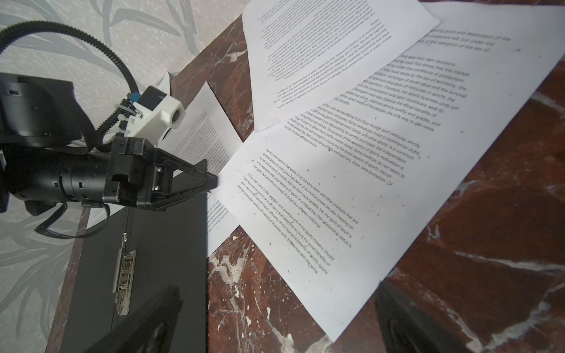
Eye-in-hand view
Distance from the fingertips to the sheet at x=318, y=44: 283 millimetres.
